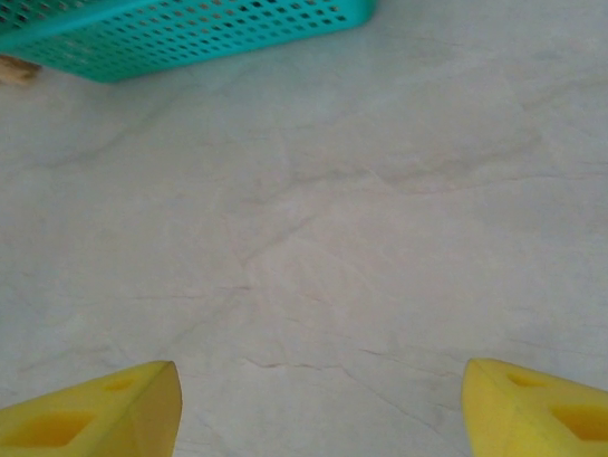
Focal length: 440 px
The distance from the camera to the point at (131, 439) is seventy-three millimetres.
From where the picture was taken, the point at (222, 339) is about two hundred ninety-eight millimetres away.
The point at (459, 400) is more remote from the camera than the point at (83, 425) by one hundred fifty-seven millimetres.
